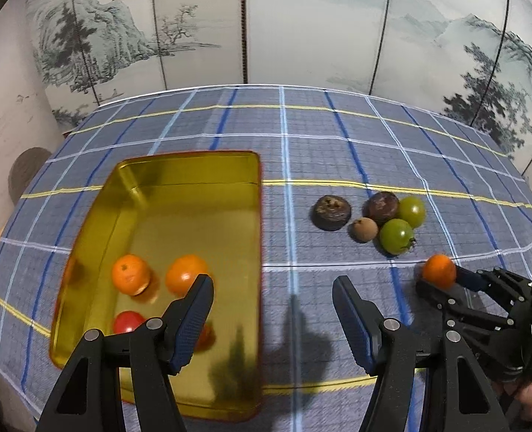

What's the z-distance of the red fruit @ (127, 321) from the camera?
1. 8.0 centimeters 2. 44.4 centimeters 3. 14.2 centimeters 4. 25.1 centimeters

3

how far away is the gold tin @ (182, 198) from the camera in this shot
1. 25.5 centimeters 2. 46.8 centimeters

1

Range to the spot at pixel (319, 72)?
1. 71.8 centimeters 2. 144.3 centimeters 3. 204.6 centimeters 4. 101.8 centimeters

1

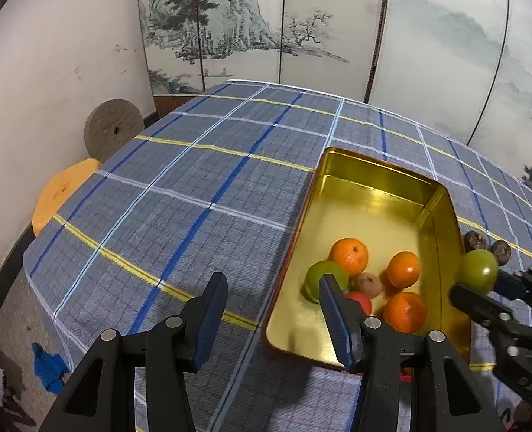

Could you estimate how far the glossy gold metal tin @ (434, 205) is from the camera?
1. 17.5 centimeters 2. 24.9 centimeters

2

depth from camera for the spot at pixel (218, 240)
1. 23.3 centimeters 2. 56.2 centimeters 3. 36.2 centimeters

1

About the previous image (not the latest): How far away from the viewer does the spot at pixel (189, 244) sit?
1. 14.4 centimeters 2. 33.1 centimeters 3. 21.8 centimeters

3

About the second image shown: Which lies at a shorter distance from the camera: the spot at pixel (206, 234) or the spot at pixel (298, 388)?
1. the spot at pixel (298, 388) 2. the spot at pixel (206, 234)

1

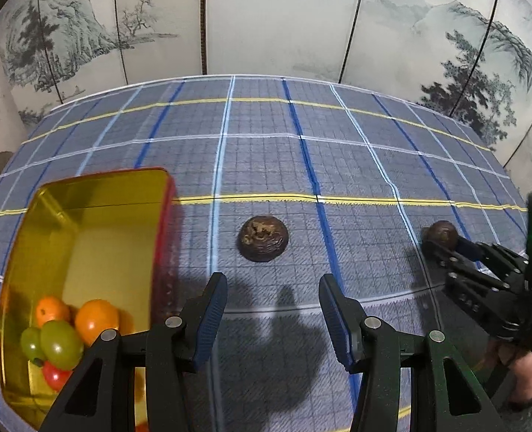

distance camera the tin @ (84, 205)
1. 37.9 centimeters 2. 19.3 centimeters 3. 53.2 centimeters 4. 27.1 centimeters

2

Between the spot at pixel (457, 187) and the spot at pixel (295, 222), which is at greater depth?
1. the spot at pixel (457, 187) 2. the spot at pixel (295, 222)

1

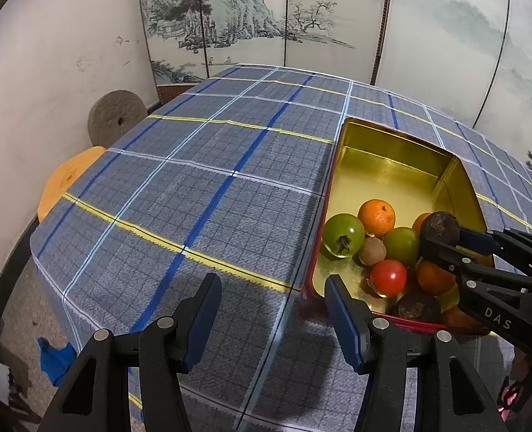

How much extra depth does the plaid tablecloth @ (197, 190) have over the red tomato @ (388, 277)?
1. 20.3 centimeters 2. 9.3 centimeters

2

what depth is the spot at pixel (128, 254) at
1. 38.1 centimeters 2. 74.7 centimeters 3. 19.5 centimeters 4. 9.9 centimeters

3

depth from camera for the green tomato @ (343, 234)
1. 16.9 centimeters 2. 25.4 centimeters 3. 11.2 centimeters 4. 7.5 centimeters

1

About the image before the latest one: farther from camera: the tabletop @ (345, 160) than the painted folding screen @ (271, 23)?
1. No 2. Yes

1

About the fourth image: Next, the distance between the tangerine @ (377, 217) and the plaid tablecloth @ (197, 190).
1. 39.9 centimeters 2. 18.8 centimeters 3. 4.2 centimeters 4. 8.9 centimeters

2

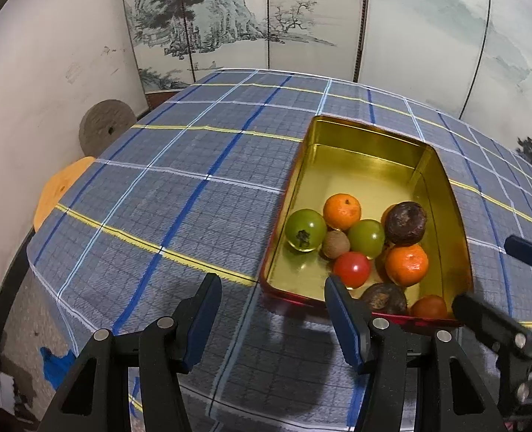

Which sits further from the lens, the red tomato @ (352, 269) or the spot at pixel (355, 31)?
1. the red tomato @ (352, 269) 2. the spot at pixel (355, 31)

2

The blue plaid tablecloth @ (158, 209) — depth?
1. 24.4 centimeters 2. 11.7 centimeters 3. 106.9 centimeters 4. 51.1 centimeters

1

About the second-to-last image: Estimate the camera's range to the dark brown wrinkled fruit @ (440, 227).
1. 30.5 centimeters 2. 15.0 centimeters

2

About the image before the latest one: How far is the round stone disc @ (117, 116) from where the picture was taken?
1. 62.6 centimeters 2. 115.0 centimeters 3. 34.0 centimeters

2

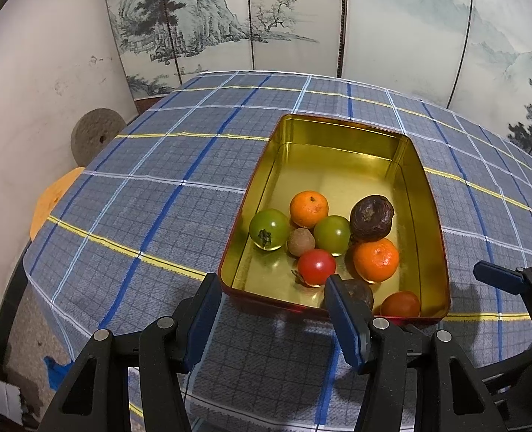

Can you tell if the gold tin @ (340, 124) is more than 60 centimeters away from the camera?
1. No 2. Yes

1

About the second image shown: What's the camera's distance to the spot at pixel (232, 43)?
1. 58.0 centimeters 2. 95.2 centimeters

2

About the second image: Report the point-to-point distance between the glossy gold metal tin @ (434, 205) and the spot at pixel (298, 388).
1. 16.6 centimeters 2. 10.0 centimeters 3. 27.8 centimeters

3

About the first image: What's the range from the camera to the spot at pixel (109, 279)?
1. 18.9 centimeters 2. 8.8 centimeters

1

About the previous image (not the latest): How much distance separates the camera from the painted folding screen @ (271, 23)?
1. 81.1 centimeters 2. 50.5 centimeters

1

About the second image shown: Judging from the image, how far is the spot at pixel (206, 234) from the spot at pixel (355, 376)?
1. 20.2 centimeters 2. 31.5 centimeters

1

